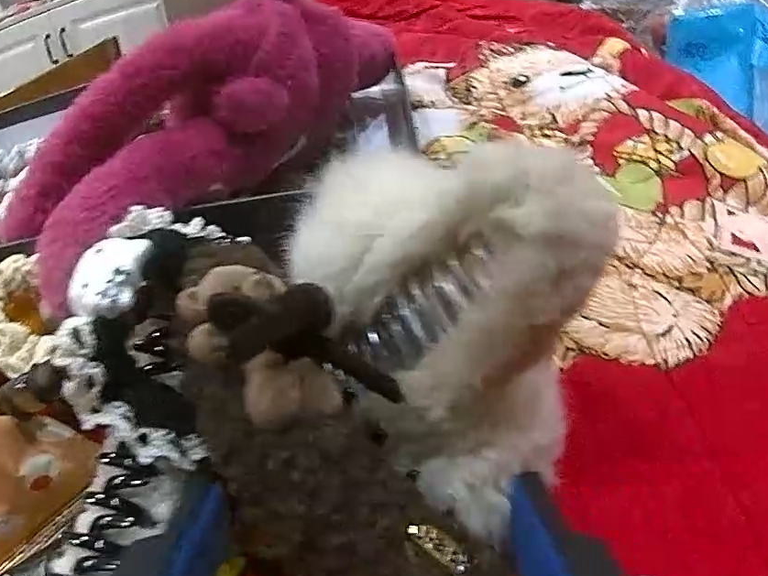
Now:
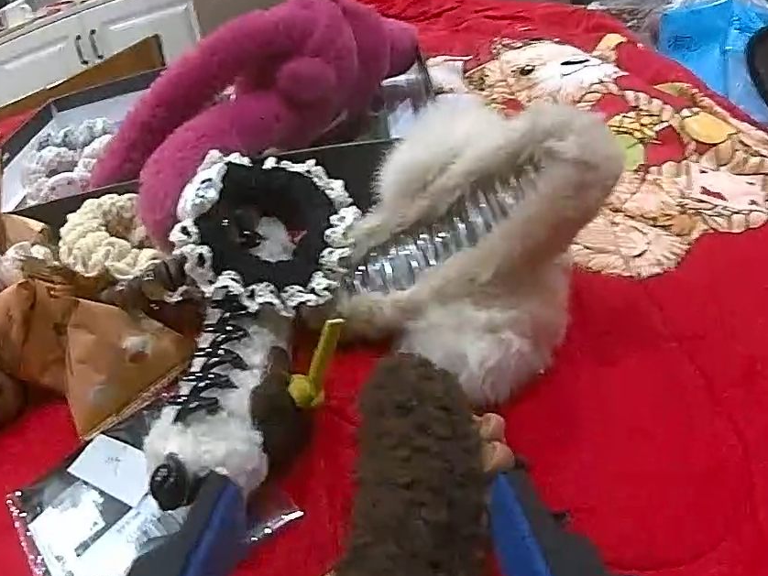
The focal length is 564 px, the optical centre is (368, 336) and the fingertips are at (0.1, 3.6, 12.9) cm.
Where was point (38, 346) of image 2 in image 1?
out of view
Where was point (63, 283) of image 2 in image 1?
out of view
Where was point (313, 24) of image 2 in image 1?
[261, 33]
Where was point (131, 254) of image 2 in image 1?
[27, 344]
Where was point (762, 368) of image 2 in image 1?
out of view
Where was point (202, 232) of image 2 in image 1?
[99, 341]
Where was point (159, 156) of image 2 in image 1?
[60, 215]
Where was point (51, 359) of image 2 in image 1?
out of view
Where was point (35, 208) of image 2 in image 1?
out of view
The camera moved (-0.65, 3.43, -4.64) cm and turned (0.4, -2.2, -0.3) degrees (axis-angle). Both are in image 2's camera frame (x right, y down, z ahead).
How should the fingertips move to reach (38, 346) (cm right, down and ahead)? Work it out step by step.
In image 1: out of view, so can't triangulate
Depth by eye ~ 18.1 cm
Right of the camera ~ -12.1 cm
Down from the camera ~ 0.4 cm
From the fingertips = (right, down, depth) - fingertips = (-12.1, 0.4, 18.1) - (0.1, 3.6, 12.9) = (-12.2, -3.2, 5.2) cm
If I closed now, would that point be between the fingertips? no
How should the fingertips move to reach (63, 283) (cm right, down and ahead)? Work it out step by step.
In image 1: out of view, so can't triangulate
Depth by eye ~ 18.6 cm
Right of the camera ~ -11.3 cm
Down from the camera ~ -2.0 cm
From the fingertips = (right, down, depth) - fingertips = (-11.3, -2.0, 18.6) - (0.1, 3.6, 12.9) = (-11.4, -5.6, 5.7) cm
If I closed now, would that point be between the fingertips? no
